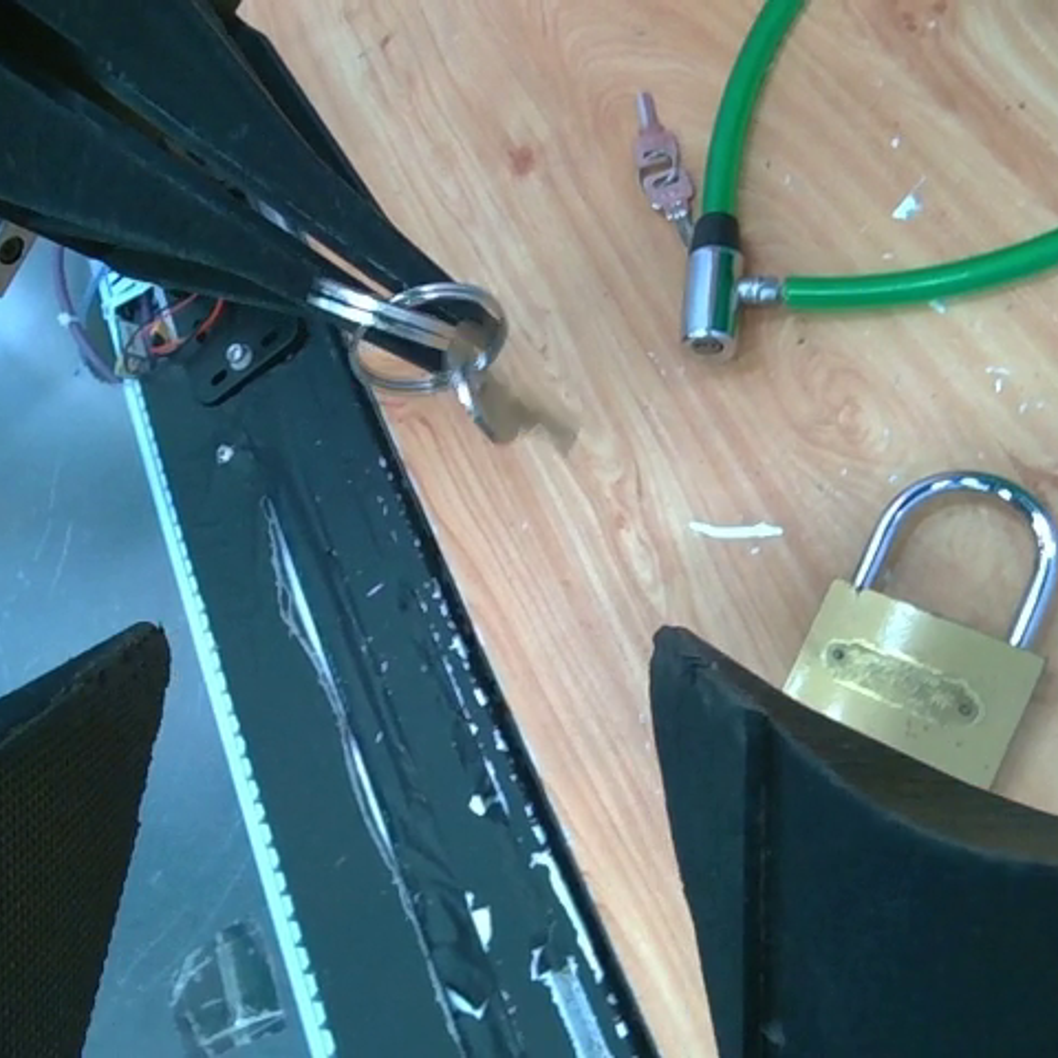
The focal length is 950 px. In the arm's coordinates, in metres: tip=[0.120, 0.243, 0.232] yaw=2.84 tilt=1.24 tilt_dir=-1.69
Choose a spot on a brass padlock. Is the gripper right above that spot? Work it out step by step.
Brass padlock: at (920, 682)
Where the gripper would land: (718, 758)
Gap right in the picture ≈ 0.067 m
Gap up in the picture ≈ 0.019 m
Picture right, in the arm's axes = (cos(yaw), sin(yaw)) = (cos(2.84), sin(2.84)) = (-0.955, 0.297)
Picture up, in the arm's axes = (-sin(yaw), cos(yaw)) = (-0.297, -0.955)
Move = gap right × picture right + gap up × picture up = 0.067 × (-0.955, 0.297) + 0.019 × (-0.297, -0.955) = (-0.070, 0.002) m
Goal = tip + move = (0.120, 0.243) + (-0.070, 0.002) = (0.050, 0.245) m
Distance to move = √((-0.070)² + 0.002²) = 0.070 m
Lined up (within 0.02 m)? 0.070 ≥ 0.02, so no
